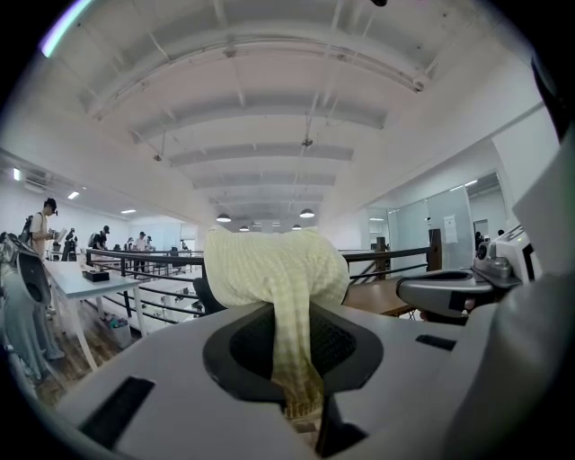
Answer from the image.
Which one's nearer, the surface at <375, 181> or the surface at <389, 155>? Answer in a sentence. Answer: The surface at <389, 155> is nearer the lens.
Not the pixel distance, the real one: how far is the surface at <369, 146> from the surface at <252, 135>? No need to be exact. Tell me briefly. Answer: Close to 2.8 m.
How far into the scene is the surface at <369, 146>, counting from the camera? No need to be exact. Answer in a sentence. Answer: The surface at <369, 146> sits about 2.8 m away.
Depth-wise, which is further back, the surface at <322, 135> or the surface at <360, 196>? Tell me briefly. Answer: Probably the surface at <360, 196>.
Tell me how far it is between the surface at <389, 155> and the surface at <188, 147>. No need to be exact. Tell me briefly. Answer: Straight line: 4.7 m.
